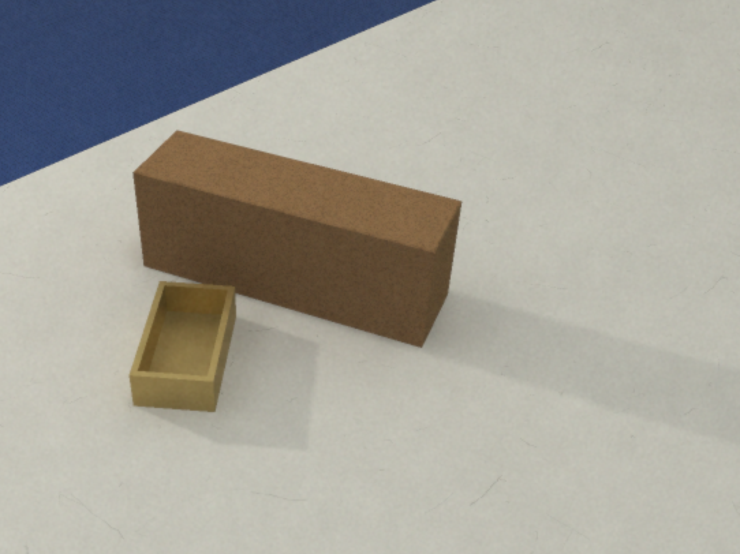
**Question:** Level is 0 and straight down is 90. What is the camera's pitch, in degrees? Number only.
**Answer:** 39

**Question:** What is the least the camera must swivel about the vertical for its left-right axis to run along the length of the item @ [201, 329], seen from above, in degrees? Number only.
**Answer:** 88

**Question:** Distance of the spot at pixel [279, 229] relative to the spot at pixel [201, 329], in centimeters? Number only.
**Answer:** 7.2

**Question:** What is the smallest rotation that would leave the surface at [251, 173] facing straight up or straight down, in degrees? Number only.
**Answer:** 0

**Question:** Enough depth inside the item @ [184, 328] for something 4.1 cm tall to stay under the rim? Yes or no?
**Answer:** no

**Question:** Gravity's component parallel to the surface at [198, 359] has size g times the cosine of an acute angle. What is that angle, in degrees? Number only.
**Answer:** 90

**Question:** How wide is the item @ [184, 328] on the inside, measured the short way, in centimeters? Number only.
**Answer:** 3.6

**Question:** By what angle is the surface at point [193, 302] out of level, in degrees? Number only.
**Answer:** 90

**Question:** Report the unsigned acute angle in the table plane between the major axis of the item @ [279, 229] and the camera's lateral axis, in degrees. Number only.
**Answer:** 20

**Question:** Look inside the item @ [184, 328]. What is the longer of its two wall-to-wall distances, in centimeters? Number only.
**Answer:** 6.8

